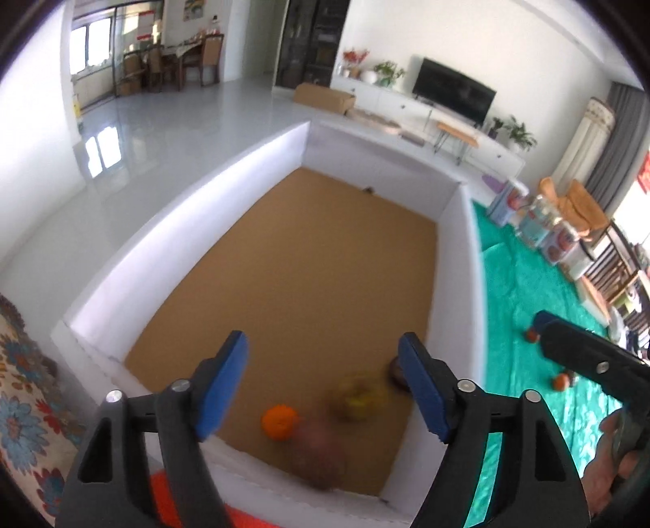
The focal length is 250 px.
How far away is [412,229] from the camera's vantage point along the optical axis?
400 mm

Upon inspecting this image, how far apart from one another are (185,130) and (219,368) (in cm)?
229.5

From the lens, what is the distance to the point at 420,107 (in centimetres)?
212.1

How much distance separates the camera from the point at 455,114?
2.096 meters

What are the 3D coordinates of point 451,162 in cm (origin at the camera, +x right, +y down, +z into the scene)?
(129.8, -107.5, 212.4)

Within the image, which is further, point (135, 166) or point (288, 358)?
point (135, 166)

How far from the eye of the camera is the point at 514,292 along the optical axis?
0.370 metres

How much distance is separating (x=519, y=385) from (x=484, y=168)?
279.4cm

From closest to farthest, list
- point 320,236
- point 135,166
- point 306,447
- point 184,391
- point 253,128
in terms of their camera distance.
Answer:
point 184,391
point 306,447
point 320,236
point 135,166
point 253,128

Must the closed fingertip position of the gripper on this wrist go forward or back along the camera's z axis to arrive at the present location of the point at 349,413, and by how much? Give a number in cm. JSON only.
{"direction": "forward", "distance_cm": 6.5}

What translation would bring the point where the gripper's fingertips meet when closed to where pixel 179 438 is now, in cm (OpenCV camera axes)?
(-3.7, 0.9, -8.4)

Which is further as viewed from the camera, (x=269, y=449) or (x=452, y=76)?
(x=452, y=76)

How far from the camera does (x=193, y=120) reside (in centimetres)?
182.7

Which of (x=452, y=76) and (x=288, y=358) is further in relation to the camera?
(x=452, y=76)

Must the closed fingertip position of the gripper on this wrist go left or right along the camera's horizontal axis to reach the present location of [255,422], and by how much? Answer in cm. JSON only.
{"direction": "left", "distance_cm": 5.9}

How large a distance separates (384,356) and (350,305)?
71 mm

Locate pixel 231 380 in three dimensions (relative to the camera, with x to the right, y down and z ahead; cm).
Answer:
(-3.5, 4.4, 8.7)

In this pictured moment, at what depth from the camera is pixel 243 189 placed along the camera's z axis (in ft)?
1.036

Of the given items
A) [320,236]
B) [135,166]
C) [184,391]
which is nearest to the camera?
[184,391]

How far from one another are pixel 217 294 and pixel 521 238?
0.680 metres

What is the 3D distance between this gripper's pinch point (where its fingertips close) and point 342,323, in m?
0.145

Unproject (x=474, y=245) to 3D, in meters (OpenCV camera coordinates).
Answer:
(0.178, -0.028, 0.254)

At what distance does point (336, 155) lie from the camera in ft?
1.384

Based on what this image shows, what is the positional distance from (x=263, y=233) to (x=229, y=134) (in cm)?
181.4

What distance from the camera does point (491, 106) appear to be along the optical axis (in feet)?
5.959

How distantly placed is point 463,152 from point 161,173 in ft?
9.124

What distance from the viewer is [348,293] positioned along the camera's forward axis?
298 mm
